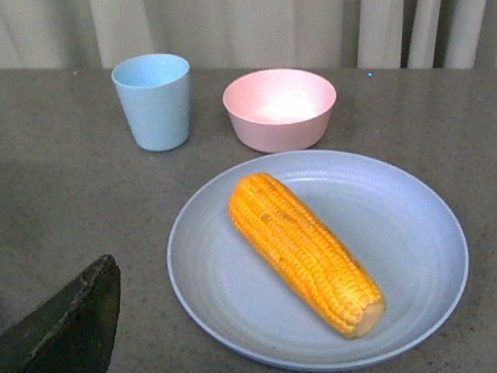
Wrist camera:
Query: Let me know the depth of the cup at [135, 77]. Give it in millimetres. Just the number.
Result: 546
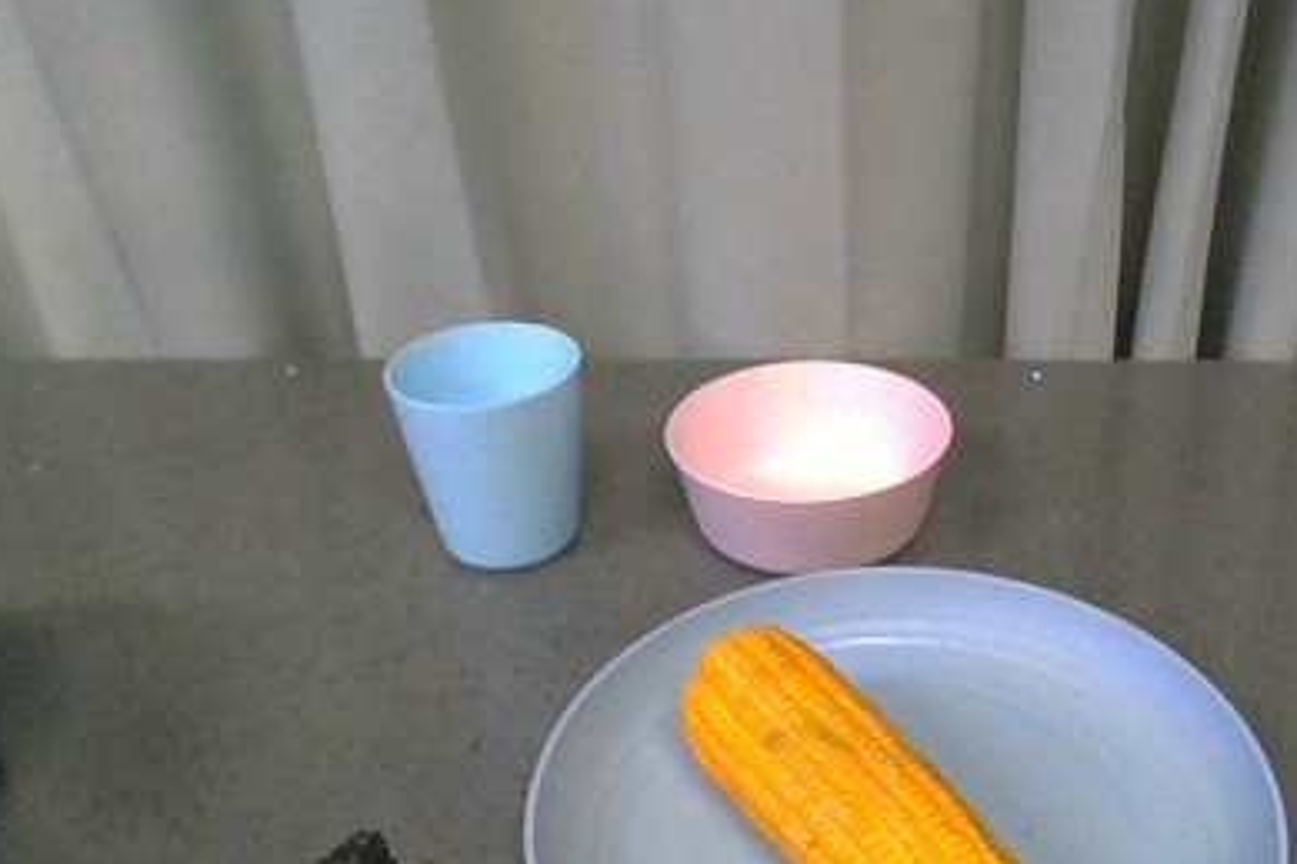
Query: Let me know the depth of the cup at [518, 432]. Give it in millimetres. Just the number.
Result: 506
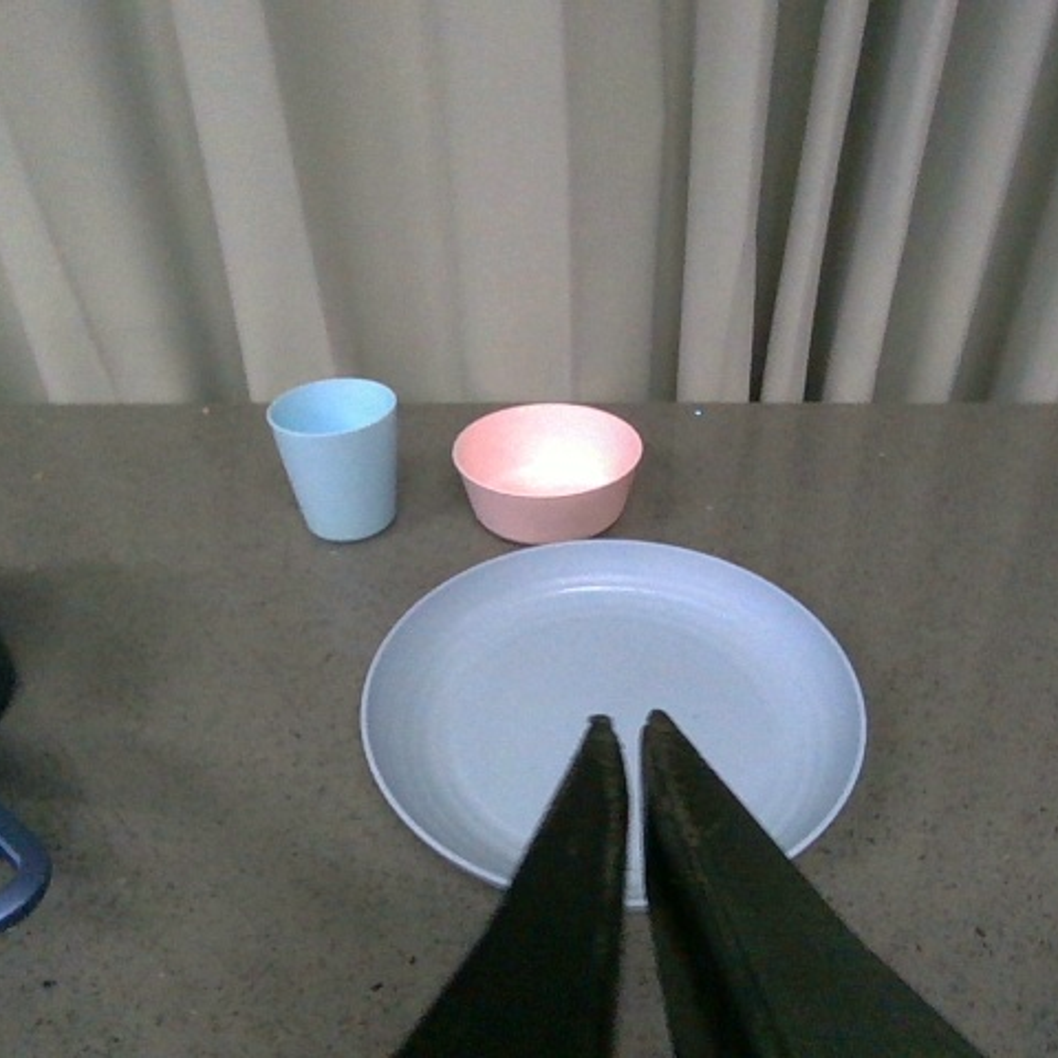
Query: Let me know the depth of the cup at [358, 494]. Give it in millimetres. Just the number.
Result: 528
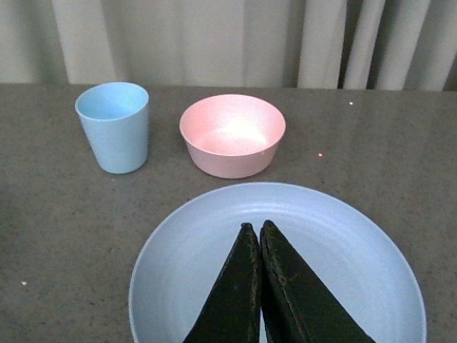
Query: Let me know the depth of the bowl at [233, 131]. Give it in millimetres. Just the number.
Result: 525
